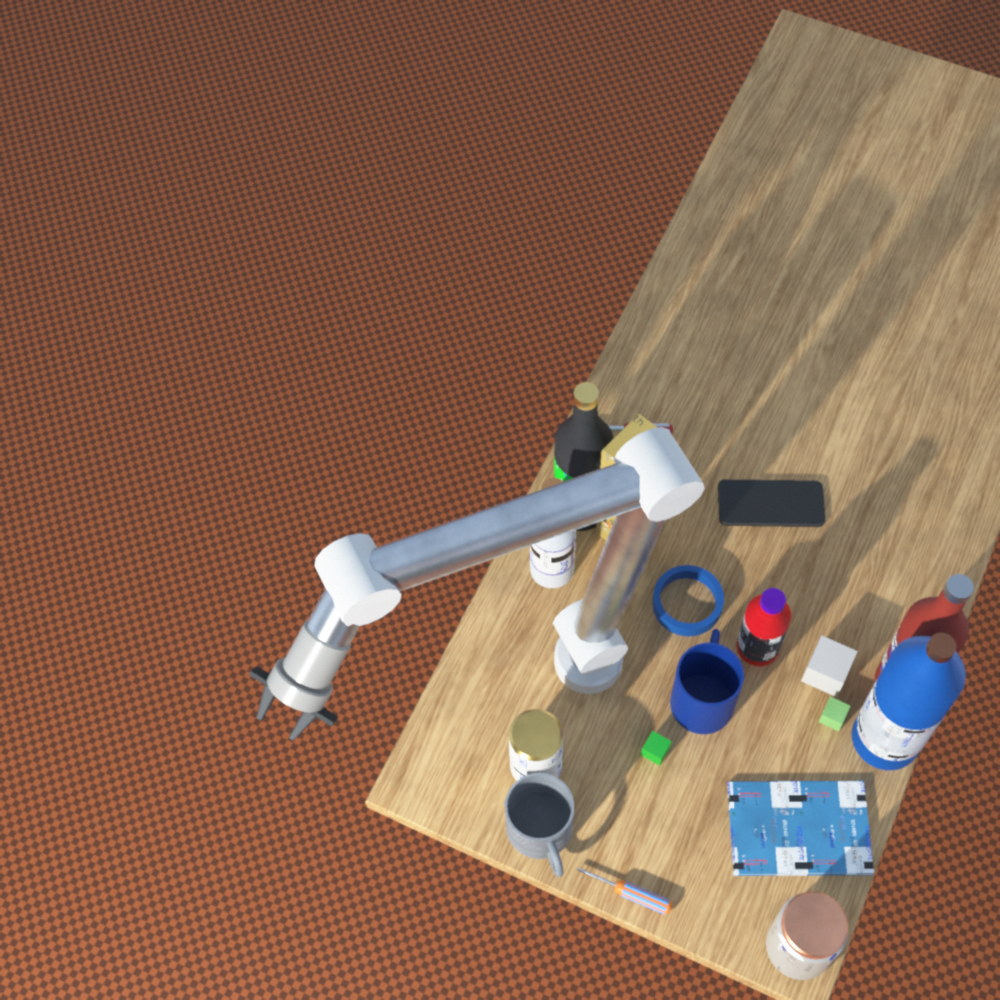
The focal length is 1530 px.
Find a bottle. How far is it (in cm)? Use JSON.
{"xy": [764, 628], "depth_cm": 191.2}
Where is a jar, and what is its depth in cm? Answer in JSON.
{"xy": [807, 935], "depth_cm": 172.6}
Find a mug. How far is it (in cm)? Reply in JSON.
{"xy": [707, 684], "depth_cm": 199.7}
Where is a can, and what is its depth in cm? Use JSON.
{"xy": [535, 744], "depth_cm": 184.1}
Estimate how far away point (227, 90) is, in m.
3.700
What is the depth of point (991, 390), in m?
2.198
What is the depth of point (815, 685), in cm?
199.0
